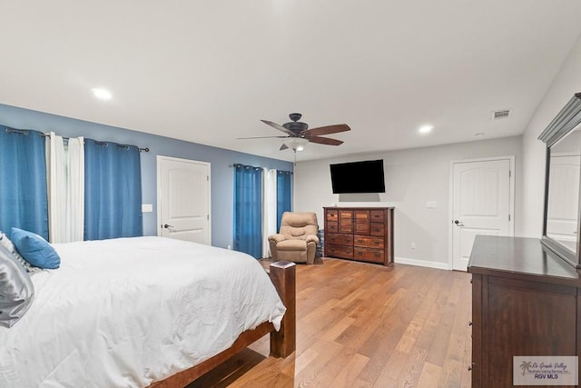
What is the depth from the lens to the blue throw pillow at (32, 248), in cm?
163.0
